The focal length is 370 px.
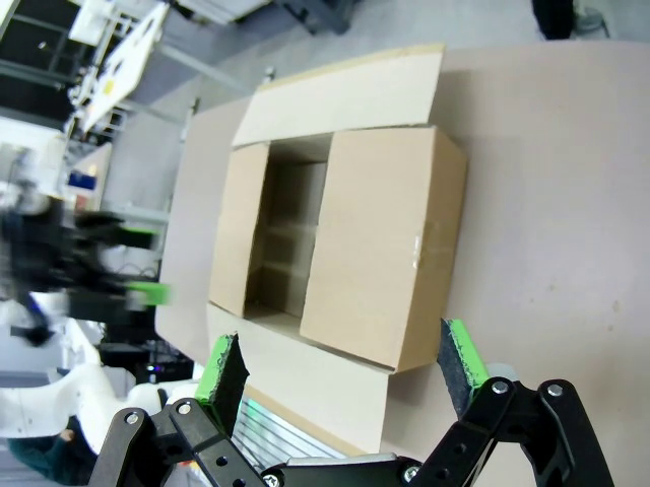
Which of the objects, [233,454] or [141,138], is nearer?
[233,454]

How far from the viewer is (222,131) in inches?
31.77

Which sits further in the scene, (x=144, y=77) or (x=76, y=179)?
(x=144, y=77)

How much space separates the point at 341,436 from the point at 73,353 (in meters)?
2.243

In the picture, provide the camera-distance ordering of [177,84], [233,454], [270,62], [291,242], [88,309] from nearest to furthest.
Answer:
[233,454]
[88,309]
[291,242]
[270,62]
[177,84]

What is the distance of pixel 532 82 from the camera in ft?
1.213

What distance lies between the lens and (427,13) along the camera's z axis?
147.6cm

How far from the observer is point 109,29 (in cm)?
370.2

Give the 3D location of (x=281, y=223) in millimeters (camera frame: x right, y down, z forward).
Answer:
(-74, -52, 623)

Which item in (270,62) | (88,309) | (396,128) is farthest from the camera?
(270,62)

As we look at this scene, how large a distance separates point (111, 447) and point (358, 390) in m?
0.320

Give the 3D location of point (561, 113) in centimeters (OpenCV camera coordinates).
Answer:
(27.3, -16.4, 34.6)

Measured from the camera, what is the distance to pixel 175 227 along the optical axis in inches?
35.59

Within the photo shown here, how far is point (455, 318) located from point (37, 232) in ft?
1.456

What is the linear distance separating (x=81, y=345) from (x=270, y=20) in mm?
2520

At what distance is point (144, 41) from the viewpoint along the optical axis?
1.587 metres

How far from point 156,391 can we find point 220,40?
3.062 m

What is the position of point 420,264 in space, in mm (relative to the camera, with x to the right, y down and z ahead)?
(91, 10, 347)

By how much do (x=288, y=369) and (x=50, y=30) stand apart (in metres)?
5.903

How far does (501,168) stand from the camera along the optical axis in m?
0.395

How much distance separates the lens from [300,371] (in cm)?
42.8

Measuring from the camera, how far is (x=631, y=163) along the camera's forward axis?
0.290m

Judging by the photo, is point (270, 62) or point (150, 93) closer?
point (270, 62)
